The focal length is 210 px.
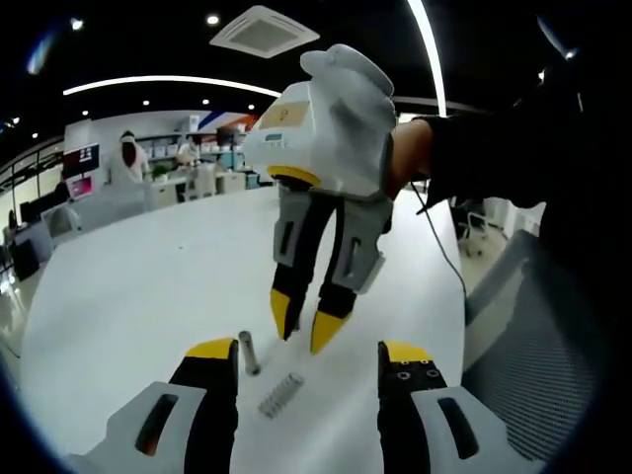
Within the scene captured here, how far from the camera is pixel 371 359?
0.204 metres

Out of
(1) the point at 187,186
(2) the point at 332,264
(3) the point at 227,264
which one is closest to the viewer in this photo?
(2) the point at 332,264

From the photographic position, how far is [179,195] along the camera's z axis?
2232mm

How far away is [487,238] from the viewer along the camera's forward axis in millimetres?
3000

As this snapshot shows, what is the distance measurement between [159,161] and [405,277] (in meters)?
4.815

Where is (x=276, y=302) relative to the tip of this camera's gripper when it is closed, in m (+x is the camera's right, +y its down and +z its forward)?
(-0.036, -0.011, 0.051)

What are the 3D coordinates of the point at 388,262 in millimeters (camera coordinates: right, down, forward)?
(159, 37, 431)

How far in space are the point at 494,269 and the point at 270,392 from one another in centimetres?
37.6

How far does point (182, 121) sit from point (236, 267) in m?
5.043

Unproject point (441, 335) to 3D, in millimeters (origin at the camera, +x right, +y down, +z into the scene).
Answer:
(175, 124, 230)

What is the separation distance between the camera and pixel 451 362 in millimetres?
185

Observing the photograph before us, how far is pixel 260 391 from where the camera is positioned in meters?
0.162

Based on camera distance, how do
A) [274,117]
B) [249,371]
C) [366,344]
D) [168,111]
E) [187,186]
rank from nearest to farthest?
1. [274,117]
2. [249,371]
3. [366,344]
4. [187,186]
5. [168,111]

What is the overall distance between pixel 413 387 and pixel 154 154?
16.359 feet

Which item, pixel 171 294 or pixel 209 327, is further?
pixel 171 294

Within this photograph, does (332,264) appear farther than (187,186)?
No

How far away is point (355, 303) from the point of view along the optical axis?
0.302 m

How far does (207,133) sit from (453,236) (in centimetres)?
507.0

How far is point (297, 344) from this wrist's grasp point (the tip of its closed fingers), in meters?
0.126

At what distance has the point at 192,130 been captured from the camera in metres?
3.639

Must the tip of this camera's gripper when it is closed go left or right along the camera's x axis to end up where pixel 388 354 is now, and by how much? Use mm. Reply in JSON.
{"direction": "right", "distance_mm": 34}

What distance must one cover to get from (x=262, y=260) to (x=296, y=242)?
27.9 centimetres

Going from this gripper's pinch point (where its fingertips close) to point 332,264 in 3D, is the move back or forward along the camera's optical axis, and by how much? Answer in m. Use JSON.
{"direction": "forward", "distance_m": 0.030}

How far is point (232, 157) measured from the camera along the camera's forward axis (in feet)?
13.111

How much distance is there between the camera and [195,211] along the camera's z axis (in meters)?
0.785

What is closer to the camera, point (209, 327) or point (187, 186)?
point (209, 327)

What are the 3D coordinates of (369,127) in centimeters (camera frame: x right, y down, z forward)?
(2.5, -5.3, 8.2)
